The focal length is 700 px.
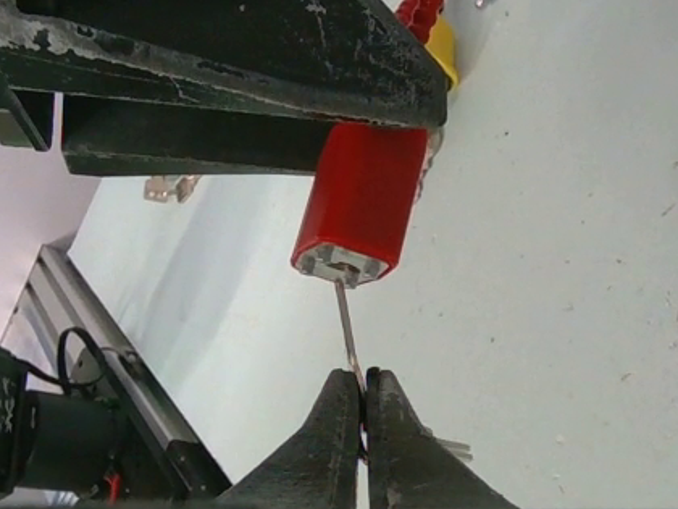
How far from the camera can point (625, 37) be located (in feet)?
0.94

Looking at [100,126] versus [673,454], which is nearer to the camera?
[100,126]

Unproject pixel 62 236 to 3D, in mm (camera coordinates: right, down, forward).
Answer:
(-282, -17, 724)

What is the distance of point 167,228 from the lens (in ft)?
1.75

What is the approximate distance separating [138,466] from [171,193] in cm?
20.3

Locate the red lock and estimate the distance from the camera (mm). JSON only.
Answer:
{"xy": [360, 209], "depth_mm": 136}

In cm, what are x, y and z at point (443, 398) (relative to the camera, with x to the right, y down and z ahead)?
(4.5, 6.2, 29.4)

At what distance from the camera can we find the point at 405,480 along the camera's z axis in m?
0.09

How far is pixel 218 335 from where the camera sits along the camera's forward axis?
0.44 metres

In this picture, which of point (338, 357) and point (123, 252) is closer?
point (338, 357)

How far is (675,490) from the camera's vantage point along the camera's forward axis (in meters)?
0.21

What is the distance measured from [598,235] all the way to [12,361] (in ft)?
1.12

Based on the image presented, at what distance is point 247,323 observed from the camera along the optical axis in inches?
16.41

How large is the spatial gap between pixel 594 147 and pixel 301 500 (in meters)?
0.24

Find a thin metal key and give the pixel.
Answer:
[347, 320]

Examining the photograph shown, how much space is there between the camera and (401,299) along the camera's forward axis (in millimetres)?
331

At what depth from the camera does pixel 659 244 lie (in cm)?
24.6

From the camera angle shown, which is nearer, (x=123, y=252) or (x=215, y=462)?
(x=215, y=462)

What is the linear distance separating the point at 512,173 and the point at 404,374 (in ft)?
0.33
